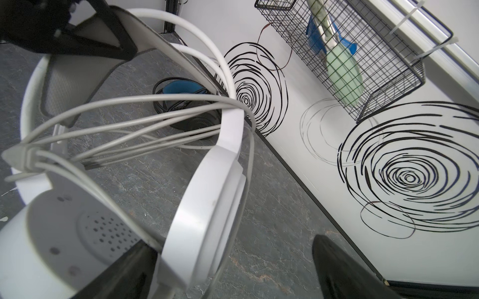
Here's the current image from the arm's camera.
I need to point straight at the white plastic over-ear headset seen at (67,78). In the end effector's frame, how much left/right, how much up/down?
0.141 meters left and 0.074 meters up.
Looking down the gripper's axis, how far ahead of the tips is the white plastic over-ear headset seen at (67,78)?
0.093 meters.
